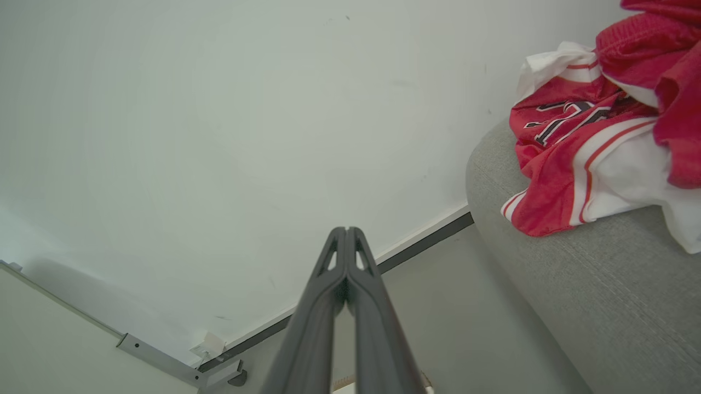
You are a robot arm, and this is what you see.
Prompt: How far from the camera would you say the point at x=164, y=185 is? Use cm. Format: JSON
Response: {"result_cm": 67.8}

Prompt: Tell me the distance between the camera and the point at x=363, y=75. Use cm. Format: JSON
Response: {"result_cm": 55.3}

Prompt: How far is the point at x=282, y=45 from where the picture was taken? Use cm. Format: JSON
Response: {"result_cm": 52.5}

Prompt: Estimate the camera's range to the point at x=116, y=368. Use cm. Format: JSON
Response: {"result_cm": 72.7}

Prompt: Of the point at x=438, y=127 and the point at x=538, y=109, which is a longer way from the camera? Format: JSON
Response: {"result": "point at x=438, y=127"}

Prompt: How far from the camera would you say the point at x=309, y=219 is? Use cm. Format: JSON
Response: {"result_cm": 73.4}

